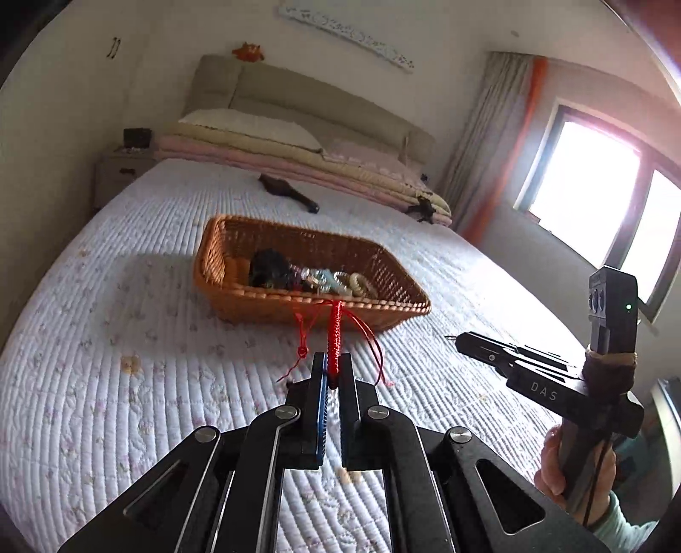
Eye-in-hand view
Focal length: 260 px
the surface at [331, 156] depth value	116.6 centimeters.
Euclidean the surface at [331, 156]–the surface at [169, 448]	129.1 centimeters.
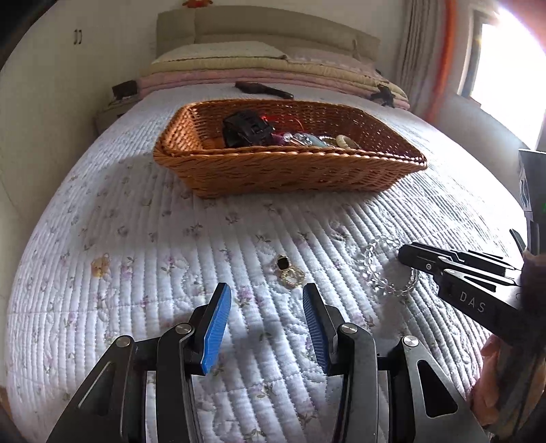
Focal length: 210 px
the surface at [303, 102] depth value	27.3 centimeters.
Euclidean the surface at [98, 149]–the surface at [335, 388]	48.5 centimeters.
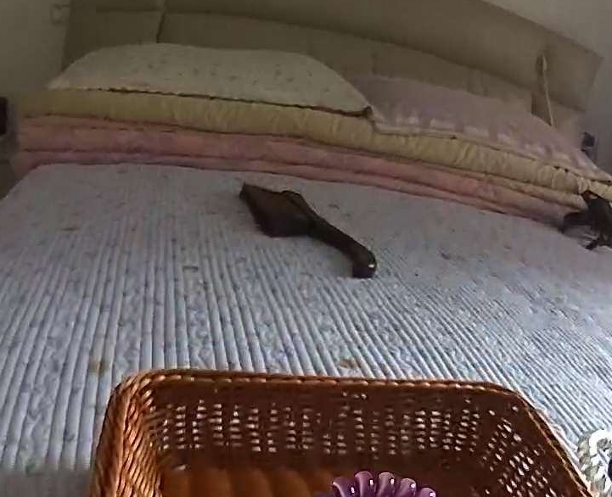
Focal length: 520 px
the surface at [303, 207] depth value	83.9 centimeters.
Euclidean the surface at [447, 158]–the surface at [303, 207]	53.4 centimeters.
